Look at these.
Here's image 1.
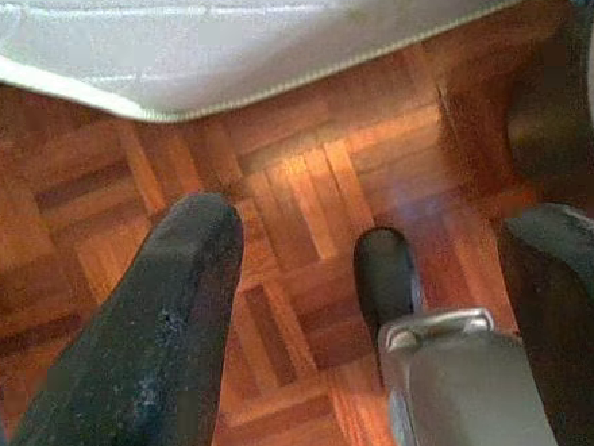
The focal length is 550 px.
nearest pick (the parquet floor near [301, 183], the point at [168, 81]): the point at [168, 81]
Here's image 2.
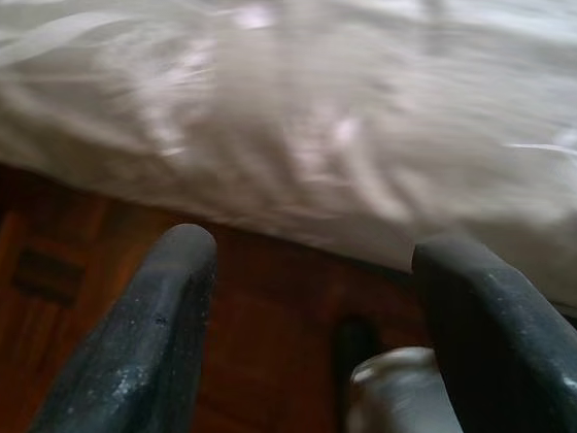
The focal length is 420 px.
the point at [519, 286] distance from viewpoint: 7 cm
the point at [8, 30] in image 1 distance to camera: 27 cm
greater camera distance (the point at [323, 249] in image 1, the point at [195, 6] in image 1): the point at [323, 249] in image 1
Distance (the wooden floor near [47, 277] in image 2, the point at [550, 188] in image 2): 89 cm
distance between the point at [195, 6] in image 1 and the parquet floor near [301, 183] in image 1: 35 cm
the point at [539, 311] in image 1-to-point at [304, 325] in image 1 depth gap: 58 cm
